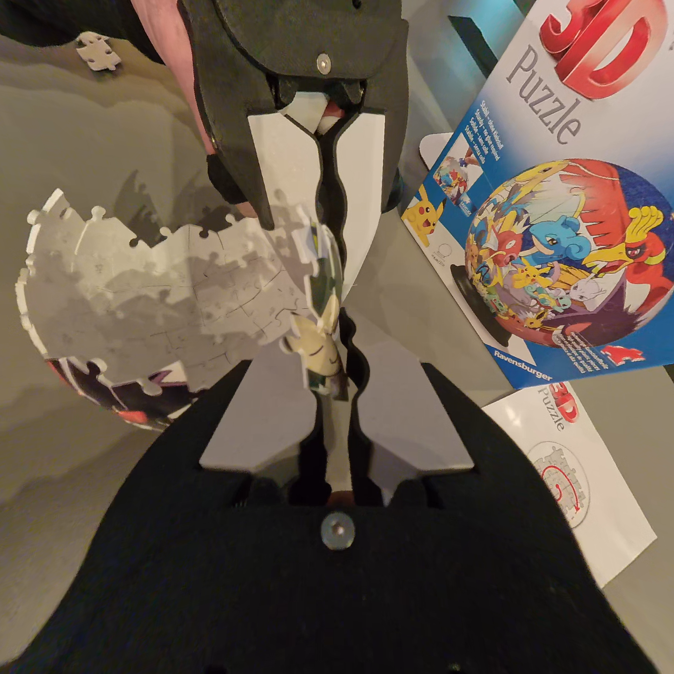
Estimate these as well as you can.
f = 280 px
range to the blue puzzle box located at (x=565, y=256):
17.2 cm.
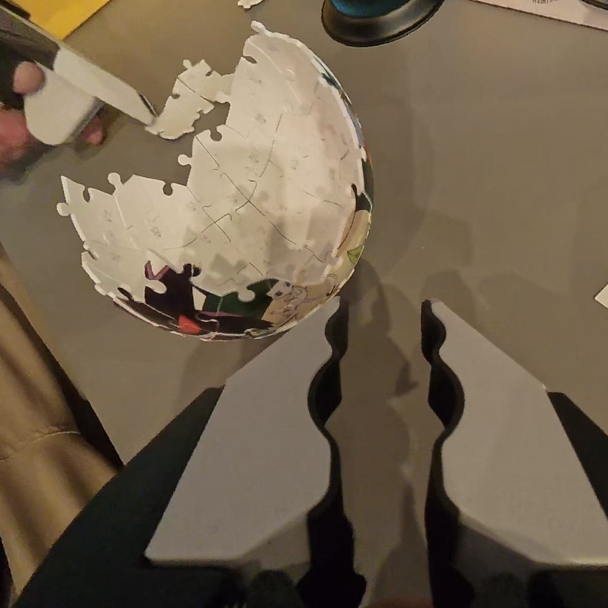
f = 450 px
range to the half-built puzzle ball located at (x=246, y=207):
19.9 cm.
